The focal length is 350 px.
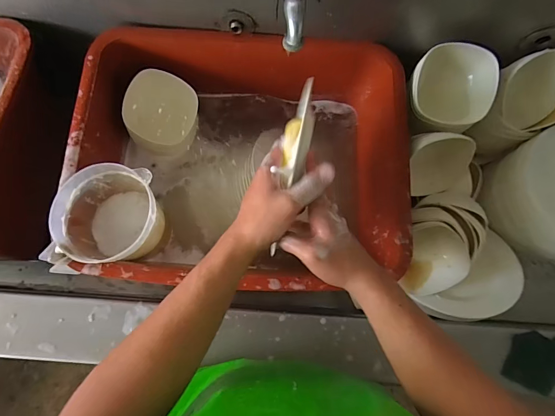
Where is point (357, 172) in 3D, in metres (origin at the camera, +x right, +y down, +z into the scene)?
(0.154, -0.070, 0.713)

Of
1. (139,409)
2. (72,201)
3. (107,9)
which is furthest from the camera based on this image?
(107,9)

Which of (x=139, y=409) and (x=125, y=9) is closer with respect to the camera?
(x=139, y=409)

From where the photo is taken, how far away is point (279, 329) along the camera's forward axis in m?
0.59

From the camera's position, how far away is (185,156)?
71.6 centimetres

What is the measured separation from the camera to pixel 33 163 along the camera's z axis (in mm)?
655

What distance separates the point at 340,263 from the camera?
1.220 feet

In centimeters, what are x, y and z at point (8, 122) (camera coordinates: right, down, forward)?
(-44.8, -14.3, 55.0)

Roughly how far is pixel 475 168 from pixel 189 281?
603 mm

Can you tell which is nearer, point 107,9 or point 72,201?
point 72,201

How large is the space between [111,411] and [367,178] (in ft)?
1.78

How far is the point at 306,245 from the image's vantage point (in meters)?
0.37

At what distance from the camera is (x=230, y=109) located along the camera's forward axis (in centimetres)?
74.2

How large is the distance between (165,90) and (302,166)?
0.36m

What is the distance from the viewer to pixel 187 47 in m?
0.64

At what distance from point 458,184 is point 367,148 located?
0.18m

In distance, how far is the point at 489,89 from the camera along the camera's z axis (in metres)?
0.63

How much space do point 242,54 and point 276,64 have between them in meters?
0.07

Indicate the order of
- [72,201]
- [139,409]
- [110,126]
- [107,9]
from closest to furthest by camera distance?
[139,409] < [72,201] < [107,9] < [110,126]

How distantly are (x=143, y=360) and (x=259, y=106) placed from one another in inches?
21.99

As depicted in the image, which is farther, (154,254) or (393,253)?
(154,254)

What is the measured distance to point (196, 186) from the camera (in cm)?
70.4

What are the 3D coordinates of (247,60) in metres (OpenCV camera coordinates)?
(-0.059, -0.279, 0.664)
